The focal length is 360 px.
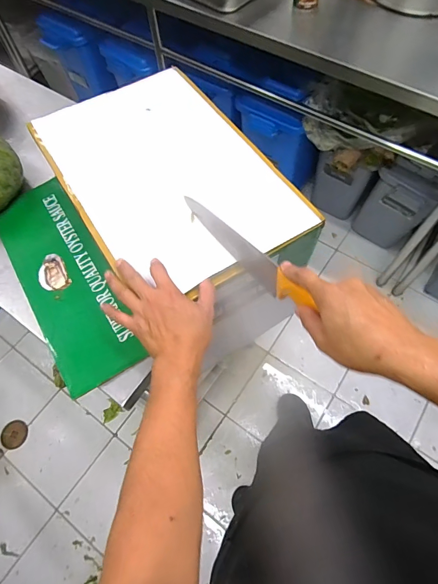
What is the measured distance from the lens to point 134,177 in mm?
640

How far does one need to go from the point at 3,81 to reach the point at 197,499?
1121 mm

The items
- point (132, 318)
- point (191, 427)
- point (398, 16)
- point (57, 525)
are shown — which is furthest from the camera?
point (57, 525)

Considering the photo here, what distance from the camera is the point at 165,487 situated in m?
0.335

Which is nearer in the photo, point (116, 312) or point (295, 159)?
point (116, 312)

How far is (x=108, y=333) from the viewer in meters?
0.648

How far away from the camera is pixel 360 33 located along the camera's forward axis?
116.2 centimetres

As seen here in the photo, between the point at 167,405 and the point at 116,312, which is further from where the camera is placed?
the point at 116,312

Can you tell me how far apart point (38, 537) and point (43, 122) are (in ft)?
4.507

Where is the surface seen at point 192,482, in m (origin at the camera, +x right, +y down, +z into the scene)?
(-0.027, 0.193, 0.365)

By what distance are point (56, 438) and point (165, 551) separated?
1.331 meters

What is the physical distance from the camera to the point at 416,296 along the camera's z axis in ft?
5.414

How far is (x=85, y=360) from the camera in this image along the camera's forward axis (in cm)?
63.0

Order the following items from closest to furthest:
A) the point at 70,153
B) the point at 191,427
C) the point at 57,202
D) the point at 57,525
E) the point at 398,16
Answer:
the point at 191,427, the point at 70,153, the point at 57,202, the point at 398,16, the point at 57,525

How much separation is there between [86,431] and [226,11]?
154.8 centimetres

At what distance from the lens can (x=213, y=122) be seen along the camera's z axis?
26.75 inches

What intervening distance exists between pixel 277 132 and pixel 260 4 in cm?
40.1

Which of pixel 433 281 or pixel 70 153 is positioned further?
pixel 433 281

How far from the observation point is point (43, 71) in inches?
89.11

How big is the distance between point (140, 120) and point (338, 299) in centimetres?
55.5

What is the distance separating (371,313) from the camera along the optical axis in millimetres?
331

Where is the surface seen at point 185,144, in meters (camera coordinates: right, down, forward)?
(-0.061, -0.275, 0.669)

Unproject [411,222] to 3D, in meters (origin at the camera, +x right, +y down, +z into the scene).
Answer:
(0.807, -0.292, 1.506)
